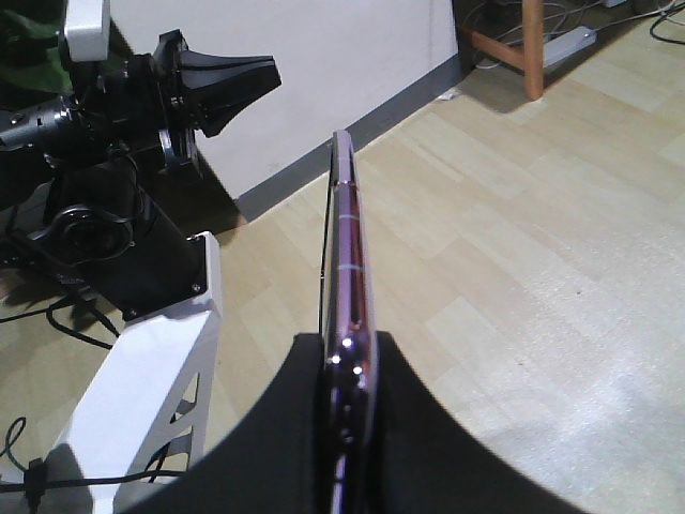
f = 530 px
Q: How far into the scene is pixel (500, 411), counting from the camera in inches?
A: Approx. 44.9 in.
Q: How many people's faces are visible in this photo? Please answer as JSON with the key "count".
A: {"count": 0}
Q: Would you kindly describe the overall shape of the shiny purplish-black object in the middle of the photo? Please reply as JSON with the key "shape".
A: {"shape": "long and narrow"}
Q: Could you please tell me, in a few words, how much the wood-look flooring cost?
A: Can't tell from the photo.
